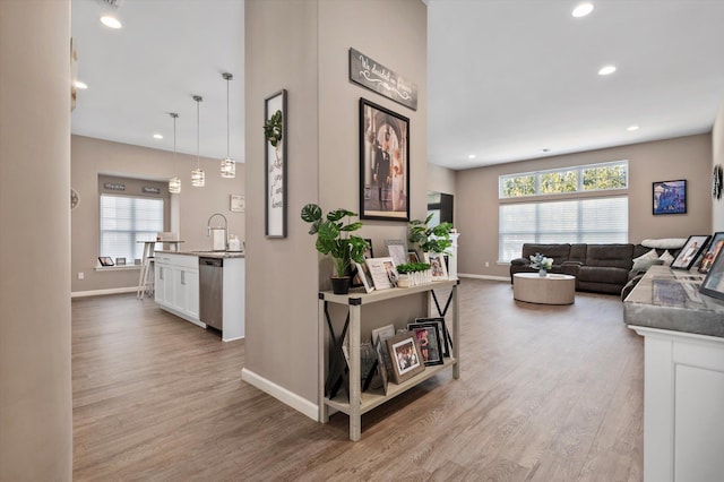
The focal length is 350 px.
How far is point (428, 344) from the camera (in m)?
2.484
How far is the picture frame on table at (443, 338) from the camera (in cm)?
261.1
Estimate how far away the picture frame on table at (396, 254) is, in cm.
245.7
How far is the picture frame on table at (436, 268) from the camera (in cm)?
260.4
